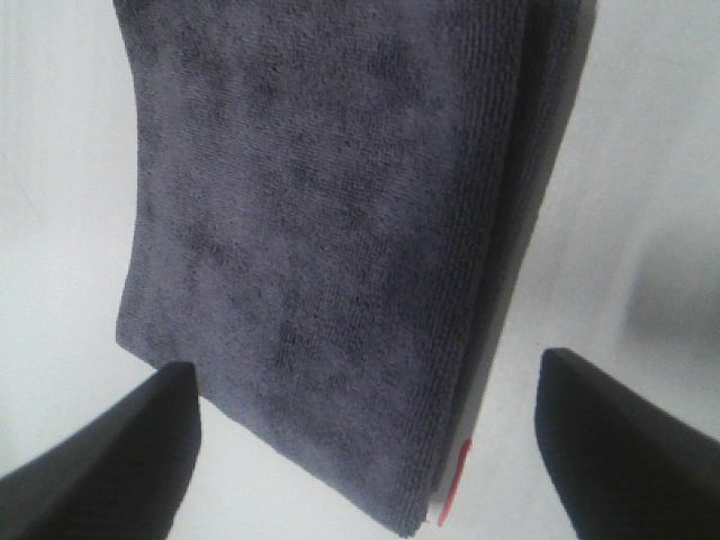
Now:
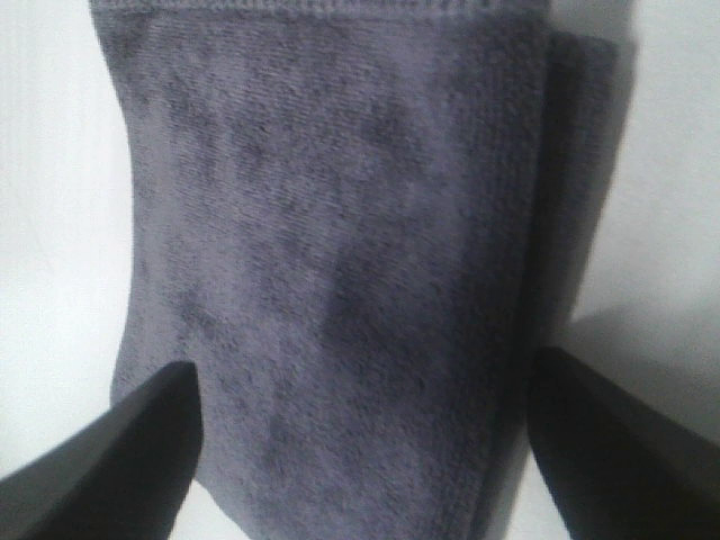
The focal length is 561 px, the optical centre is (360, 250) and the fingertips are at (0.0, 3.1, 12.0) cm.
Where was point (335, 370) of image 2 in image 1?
[340, 276]
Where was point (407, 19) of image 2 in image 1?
out of view
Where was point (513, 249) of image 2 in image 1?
[496, 155]
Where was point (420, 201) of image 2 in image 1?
[418, 124]
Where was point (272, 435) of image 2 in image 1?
[282, 339]
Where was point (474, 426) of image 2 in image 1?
[460, 303]
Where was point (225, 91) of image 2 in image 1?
[239, 37]
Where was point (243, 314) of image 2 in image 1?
[253, 238]
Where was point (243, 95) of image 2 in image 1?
[257, 39]
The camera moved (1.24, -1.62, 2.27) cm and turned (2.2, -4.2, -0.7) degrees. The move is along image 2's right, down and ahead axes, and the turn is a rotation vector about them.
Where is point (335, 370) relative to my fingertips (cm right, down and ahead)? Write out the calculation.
In image 1: (340, 276)
Lens distortion: small
Without the rotation = (340, 276) rotated by (-2.2, 4.2, 0.7) degrees = (381, 298)
Disparity in y = 298 - 370 = -72 px
Pixels from centre = 298 - 250 = 48 px
Depth = (focal length * move down - pixels from centre * move ahead) / disparity = (561 * (-1.62) - 48 * 2.27) / (-72) = (-908.82 - 108.96) / (-72) = -1017.78 / (-72) = 14.1 cm
Right of the camera = (x - centre x) * depth / focal length = (335 - 360) * 14.1 / 561 = -0.6 cm
Down from the camera = (y - centre y) * depth / focal length = (370 - 250) * 14.1 / 561 = 3.0 cm
From the fingertips = (right, down, depth) - fingertips = (-0.6, 3.0, 14.1) - (0.0, 3.1, 12.0) = (-0.6, -0.1, 2.1) cm
Between the fingers? no
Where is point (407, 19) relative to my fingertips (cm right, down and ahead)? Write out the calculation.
In image 1: out of view, so can't triangulate
Depth: about 11.1 cm
Right of the camera = (x - centre x) * depth / focal length = (407 - 360) * 11.1 / 561 = 0.9 cm
Down from the camera = (y - centre y) * depth / focal length = (19 - 250) * 11.1 / 561 = -4.6 cm
From the fingertips = (right, down, depth) - fingertips = (0.9, -4.6, 11.1) - (0.0, 3.1, 12.0) = (0.9, -7.7, -0.9) cm
Between the fingers? no
